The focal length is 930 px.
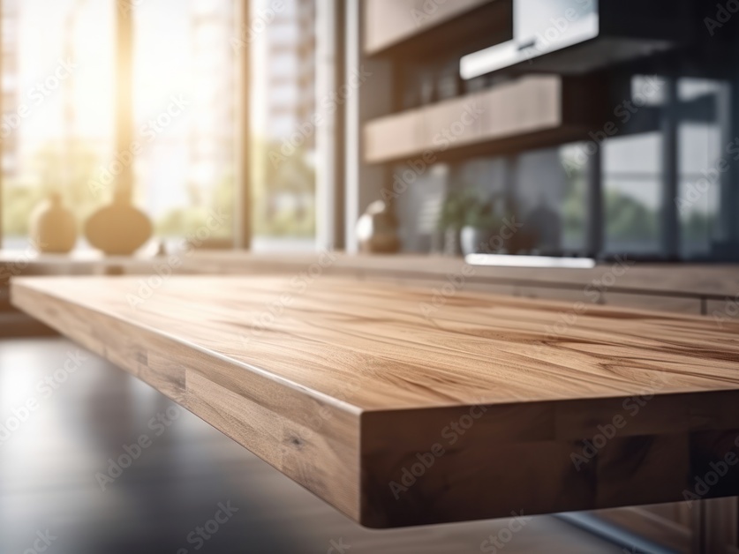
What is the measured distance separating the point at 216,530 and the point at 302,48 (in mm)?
4861

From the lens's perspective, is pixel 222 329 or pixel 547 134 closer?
pixel 222 329

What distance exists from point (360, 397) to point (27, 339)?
5485mm

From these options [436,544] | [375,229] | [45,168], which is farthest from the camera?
[45,168]

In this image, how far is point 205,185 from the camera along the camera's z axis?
6341 mm

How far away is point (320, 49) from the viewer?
6.45m

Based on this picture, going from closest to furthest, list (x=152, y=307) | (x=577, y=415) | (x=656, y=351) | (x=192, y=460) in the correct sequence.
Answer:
(x=577, y=415) < (x=656, y=351) < (x=152, y=307) < (x=192, y=460)

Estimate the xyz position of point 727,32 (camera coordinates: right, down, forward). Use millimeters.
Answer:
(1089, -746, 2832)

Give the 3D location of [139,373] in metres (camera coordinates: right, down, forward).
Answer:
(-0.30, 0.12, 1.19)

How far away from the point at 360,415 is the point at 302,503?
1.92 meters

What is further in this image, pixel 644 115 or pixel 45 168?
pixel 45 168

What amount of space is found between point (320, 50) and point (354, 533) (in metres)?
4.83

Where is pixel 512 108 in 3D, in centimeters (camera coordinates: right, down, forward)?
(55, -65, 359)

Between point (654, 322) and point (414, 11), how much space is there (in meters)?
3.44

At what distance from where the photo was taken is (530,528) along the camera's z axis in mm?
2152

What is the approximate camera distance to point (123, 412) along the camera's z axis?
365cm

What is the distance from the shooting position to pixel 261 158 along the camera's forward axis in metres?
6.40

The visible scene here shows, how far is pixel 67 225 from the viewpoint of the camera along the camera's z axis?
215 inches

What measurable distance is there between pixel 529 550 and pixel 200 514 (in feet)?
2.62

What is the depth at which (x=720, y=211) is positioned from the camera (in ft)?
9.27

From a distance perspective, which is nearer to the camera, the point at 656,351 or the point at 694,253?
the point at 656,351

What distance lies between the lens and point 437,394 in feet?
1.95

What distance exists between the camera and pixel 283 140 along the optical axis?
6423 millimetres
